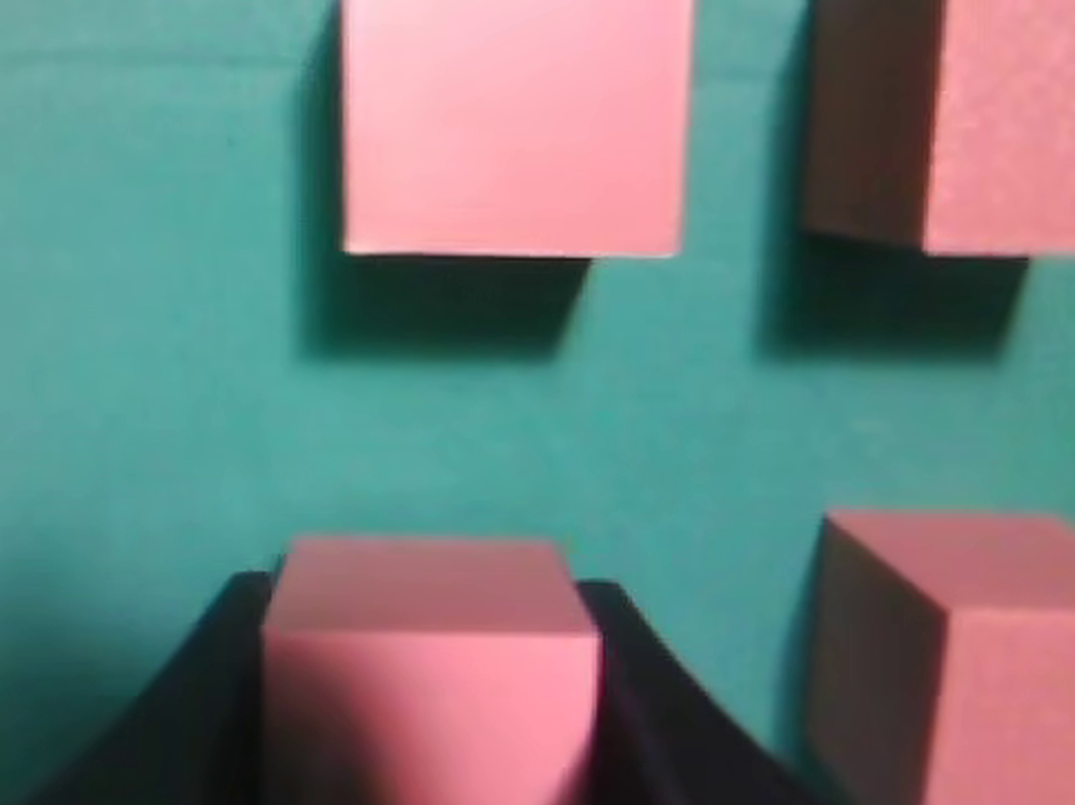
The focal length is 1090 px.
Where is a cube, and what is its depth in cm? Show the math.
Position in the image: (519, 21)
Opposite edges: (342, 70), (687, 77)
Size in the image = sqrt((687 - 342)^2 + (77 - 70)^2) = 345 px
Physical size: about 3.2 cm
Depth = focal length * physical size / size in the image = 1090 * 3.2 / 345 = 10.1 cm
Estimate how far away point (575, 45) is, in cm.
10.0
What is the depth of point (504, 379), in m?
0.14
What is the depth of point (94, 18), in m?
0.13
